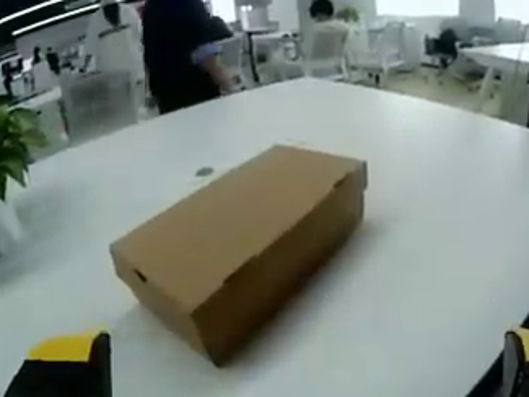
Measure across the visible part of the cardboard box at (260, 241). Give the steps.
Actual span ≈ 16.5 cm
Edge pixels: (205, 187), (303, 282)
Span in pixels = √((303 − 205)² + (282 − 187)²) = 136 px
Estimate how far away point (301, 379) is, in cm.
28.2
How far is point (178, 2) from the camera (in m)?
1.293
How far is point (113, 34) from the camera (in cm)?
231.8
